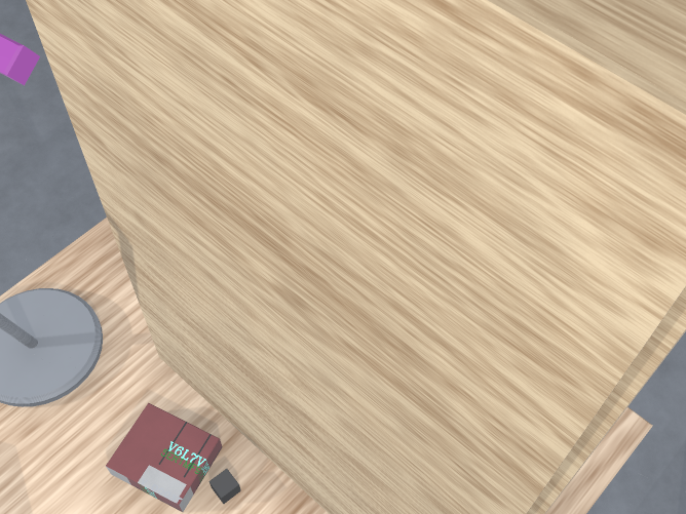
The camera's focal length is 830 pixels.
(1) From this vantage point, how far off is the spot at (x=235, y=426)?
Options: 161.5cm | 309.1cm | 84.4cm
Solution: 84.4cm
(2) Quick check: how far is the spot at (x=114, y=34) from the block at (x=225, y=485)?
Options: 72.7cm | 33.0cm | 49.0cm | 107.8cm
Solution: 49.0cm
(3) Estimate depth: the spot at (x=490, y=344).
Options: 19.8cm | 10.7cm | 68.1cm | 36.7cm
Solution: 36.7cm
(4) Can you tell how far the box at (x=164, y=457) is from the camera?
Options: 80.4cm | 115.4cm
Solution: 80.4cm
(5) Give the depth of the block at (x=225, y=485) relative to the camera.
Options: 42.4cm | 149.2cm | 79.5cm
Solution: 79.5cm
(6) How far away from the viewer does the spot at (x=50, y=317) sit?
Options: 89.5cm | 42.8cm
Solution: 89.5cm
(7) Work out how far the spot at (x=135, y=460) is from the camera's viewpoint.
Options: 168.1cm | 116.1cm | 55.4cm | 80.2cm
Solution: 80.2cm
(8) Quick one: depth of the spot at (x=166, y=487)?
Options: 127.7cm | 78.7cm
Solution: 78.7cm
